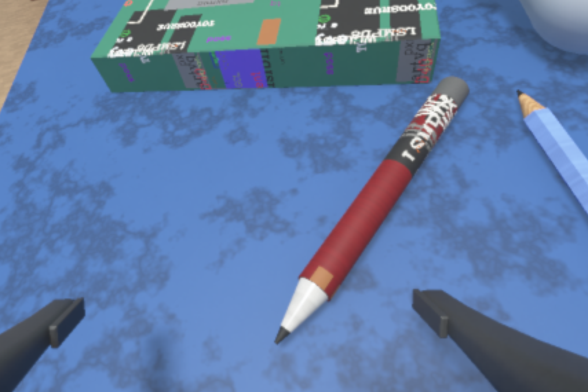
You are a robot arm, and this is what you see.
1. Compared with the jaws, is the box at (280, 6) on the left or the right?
Hmm, right.
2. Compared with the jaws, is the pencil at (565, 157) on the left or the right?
Hmm, right.
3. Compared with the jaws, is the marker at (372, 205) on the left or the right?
Hmm, right.
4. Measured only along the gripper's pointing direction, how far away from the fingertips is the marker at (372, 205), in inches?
About 1.5 in, forward only.
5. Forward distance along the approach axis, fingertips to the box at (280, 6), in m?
About 0.114 m, forward only.
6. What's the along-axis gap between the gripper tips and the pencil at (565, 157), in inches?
1.6 in along the approach axis.
